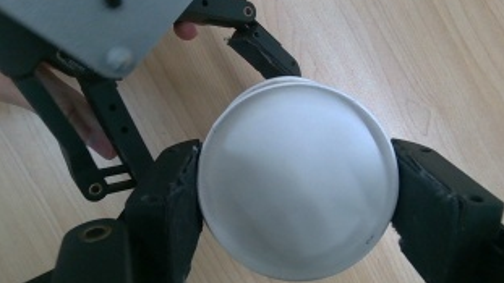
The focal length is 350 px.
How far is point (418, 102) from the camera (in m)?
0.269
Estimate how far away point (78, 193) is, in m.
0.287
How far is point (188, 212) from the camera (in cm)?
8.4
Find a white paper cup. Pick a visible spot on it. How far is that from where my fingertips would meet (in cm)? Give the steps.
Where the fingertips would meet: pixel (291, 164), depth ≈ 11.2 cm
White paper cup: pixel (298, 173), depth ≈ 8.8 cm
Ahead = object depth − fingertip depth = 8.8 − 11.2 = -2.4 cm
Right of the fingertips ≈ 0.0 cm
Down from the fingertips ≈ 0.1 cm
Total distance = √(ahead² + right² + down²) = √((-2.4)² + 0.0² + 0.1²) = 2.4 cm
